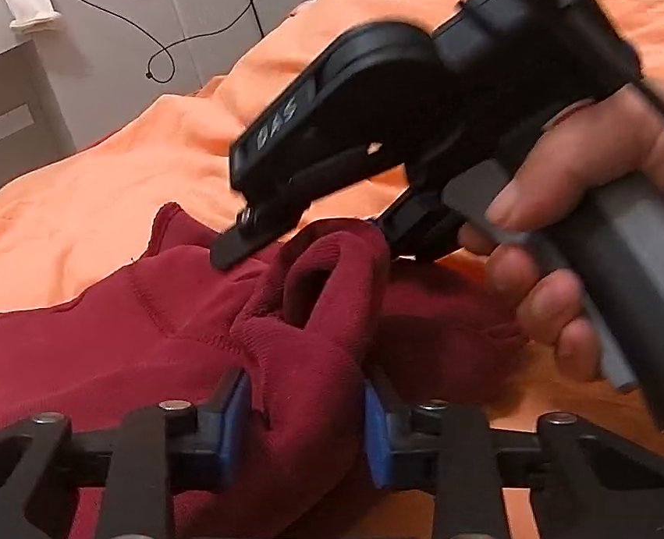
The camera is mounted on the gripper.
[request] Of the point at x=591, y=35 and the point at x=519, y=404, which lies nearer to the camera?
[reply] The point at x=591, y=35 sits closer.
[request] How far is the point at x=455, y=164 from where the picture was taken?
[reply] 0.197 meters or so.
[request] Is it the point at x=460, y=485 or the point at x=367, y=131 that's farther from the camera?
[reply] Looks like the point at x=367, y=131.
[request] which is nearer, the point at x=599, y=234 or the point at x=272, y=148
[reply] Closer: the point at x=599, y=234
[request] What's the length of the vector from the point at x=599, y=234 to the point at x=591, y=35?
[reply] 0.054 meters
